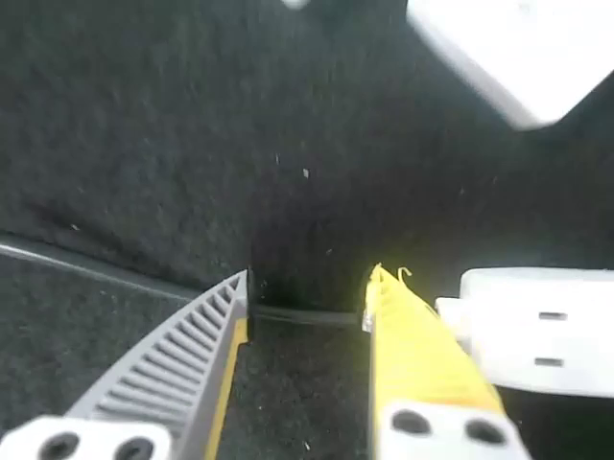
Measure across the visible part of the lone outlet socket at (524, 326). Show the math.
True span ≈ 3.2 cm
Opposite edges: (524, 267), (524, 389)
Apparent span = 389 - 267 = 122 px
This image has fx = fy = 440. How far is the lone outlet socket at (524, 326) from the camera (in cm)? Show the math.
Depth = focal length × true span / apparent span = 440 × 3.2 / 122 = 11.5 cm
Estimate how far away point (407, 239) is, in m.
0.124
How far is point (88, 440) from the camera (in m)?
0.067
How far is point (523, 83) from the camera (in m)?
0.104
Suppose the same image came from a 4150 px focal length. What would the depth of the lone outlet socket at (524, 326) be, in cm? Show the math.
Depth = focal length × true span / apparent span = 4150 × 3.2 / 122 = 108.9 cm
